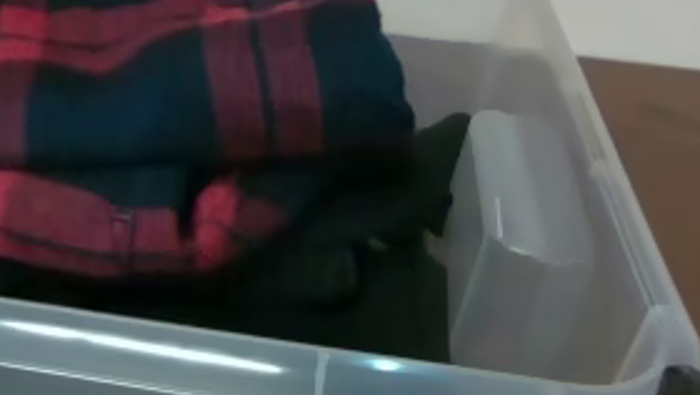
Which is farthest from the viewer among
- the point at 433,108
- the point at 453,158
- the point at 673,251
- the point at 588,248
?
the point at 673,251

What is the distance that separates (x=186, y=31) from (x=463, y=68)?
18.8 centimetres

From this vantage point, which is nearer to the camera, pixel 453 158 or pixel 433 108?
pixel 453 158

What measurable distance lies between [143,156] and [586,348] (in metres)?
0.126

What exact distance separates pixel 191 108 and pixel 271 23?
35mm

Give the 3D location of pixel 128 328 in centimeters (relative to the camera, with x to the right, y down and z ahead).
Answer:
(-4.4, 2.6, 15.9)

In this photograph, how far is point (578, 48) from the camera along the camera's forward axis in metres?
0.611

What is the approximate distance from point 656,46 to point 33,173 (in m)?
0.512

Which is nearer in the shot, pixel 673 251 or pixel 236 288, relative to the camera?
pixel 236 288

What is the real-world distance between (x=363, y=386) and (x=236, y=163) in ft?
0.287

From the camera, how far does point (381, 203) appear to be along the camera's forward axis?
269 mm

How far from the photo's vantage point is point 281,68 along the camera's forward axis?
0.711 ft

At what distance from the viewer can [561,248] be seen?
0.243m

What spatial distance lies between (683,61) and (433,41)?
11.99 inches

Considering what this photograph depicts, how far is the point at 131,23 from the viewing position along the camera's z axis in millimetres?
236

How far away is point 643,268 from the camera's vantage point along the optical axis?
19.1 centimetres

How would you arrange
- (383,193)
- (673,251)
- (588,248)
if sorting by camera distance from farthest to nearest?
1. (673,251)
2. (383,193)
3. (588,248)

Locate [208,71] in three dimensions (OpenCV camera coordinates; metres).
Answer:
(-0.038, -0.034, 0.214)

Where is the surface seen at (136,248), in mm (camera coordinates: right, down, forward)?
(-56, 13, 209)

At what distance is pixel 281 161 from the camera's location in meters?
0.227

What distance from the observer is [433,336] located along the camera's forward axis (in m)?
0.277

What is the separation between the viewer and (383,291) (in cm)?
27.8

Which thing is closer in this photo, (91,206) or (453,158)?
(91,206)
